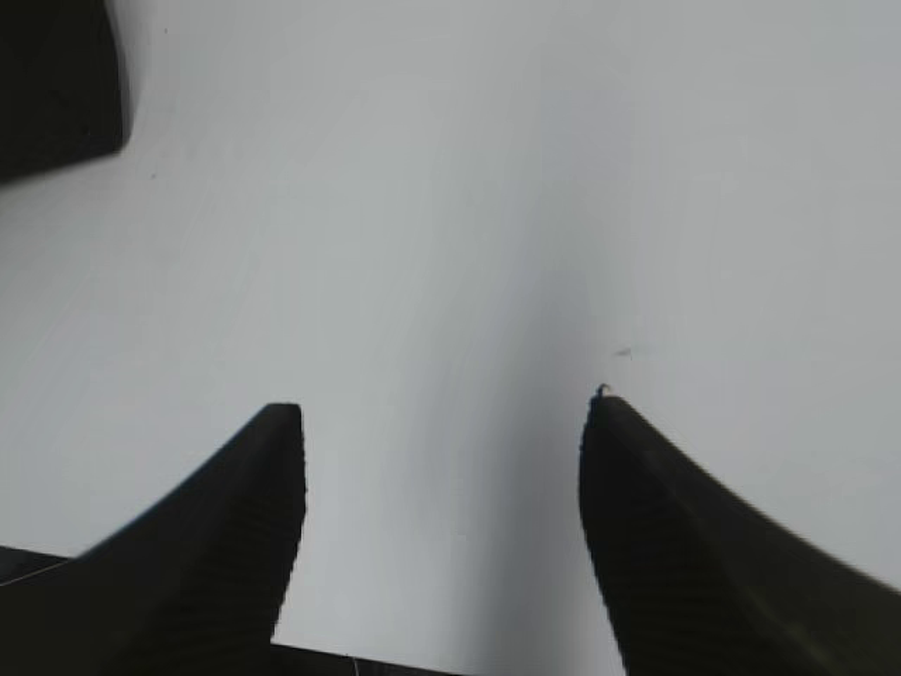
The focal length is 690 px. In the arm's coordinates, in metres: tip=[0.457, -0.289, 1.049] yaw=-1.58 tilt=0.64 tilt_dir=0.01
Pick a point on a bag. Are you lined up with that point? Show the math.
Bag: pixel (57, 78)
Going straight down, the gripper lands at: (442, 459)
Offset right in the image ≈ -0.192 m
Offset up in the image ≈ 0.188 m
Image right, in the arm's axes = (cos(yaw), sin(yaw)) = (cos(-1.58), sin(-1.58)) = (-0.009, -1.000)
Image up, in the arm's axes = (-sin(yaw), cos(yaw)) = (1.000, -0.009)
Move = offset right * image right + offset up * image up = -0.192 * (-0.009, -1.000) + 0.188 * (1.000, -0.009) = (0.190, 0.190) m
New position = tip + move = (0.457, -0.289) + (0.190, 0.190) = (0.647, -0.099) m
Length of the move = sqrt(0.190^2 + 0.190^2) = 0.269 m
Lined up (within 0.02 m)? 0.269 >= 0.02, so no
